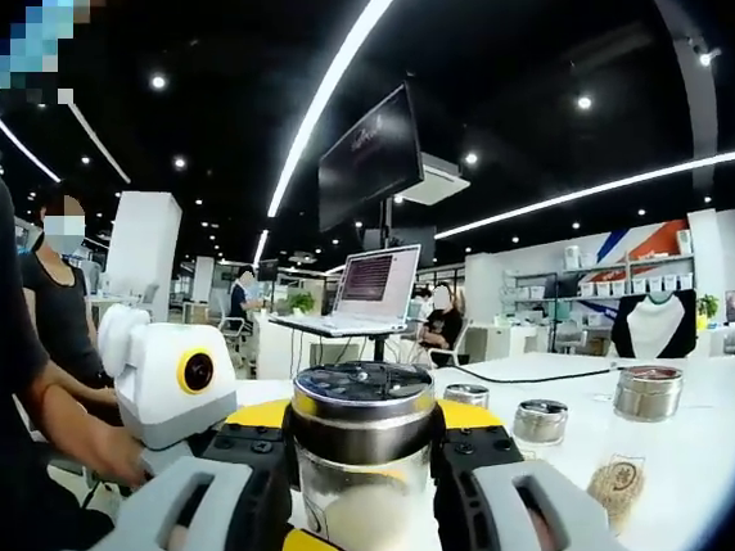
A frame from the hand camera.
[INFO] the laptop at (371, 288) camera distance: 87 centimetres
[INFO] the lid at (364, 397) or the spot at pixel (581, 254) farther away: the spot at pixel (581, 254)
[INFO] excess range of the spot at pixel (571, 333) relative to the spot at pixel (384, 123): 233 centimetres
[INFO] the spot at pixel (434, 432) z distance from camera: 9 centimetres
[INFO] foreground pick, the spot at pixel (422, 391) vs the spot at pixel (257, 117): the spot at pixel (422, 391)
